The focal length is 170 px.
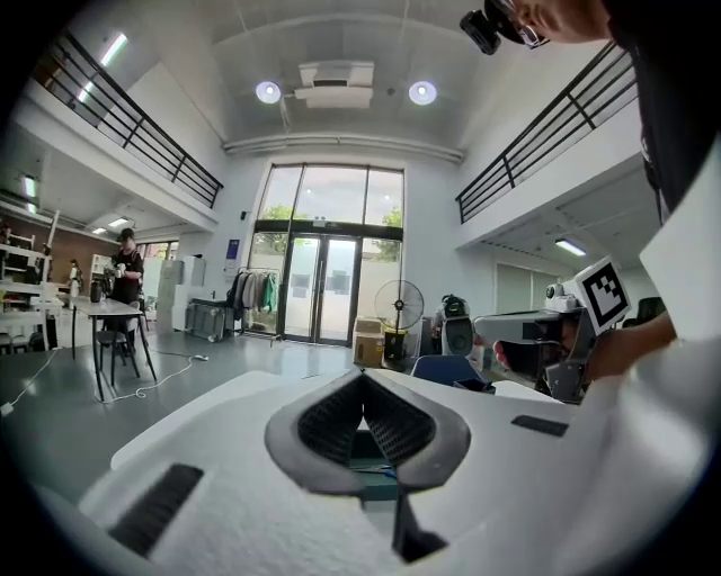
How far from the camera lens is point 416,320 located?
315.6 centimetres

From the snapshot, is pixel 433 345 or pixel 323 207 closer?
pixel 433 345

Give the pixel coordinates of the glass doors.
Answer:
(321,291)

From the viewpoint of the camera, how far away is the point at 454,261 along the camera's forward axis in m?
3.610

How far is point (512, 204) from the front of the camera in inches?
76.47

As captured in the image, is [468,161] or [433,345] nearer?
[433,345]

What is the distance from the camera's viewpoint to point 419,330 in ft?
10.584

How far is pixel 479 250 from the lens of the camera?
11.964ft

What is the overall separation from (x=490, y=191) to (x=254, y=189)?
206.34 inches

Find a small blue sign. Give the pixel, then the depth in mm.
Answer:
(232, 250), 3285 mm

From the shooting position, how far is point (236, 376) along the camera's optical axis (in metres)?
1.683

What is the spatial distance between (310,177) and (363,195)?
1493mm

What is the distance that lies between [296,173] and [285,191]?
0.617 meters

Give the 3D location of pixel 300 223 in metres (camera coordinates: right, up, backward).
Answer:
(-1.407, 1.476, -3.692)

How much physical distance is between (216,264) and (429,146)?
5791 mm

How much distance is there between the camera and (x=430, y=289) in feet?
11.593

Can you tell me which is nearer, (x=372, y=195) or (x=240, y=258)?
(x=240, y=258)

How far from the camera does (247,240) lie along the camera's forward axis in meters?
3.404

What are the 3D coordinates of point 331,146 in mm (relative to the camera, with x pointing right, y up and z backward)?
(-754, 3629, -3640)
